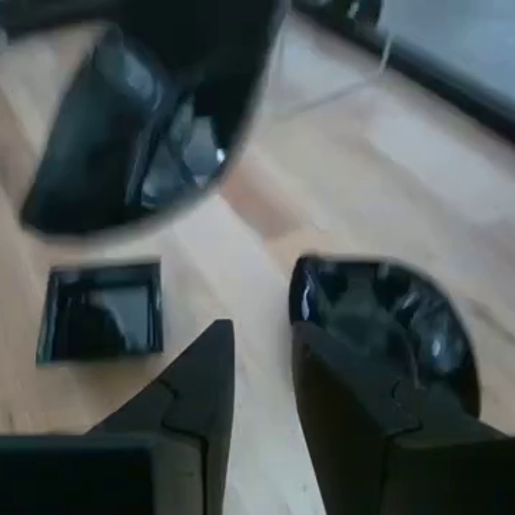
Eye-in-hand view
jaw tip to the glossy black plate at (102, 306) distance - 16.7 centimeters.
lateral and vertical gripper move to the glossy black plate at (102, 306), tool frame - Left: 7.6 centimeters, down: 6.0 centimeters.
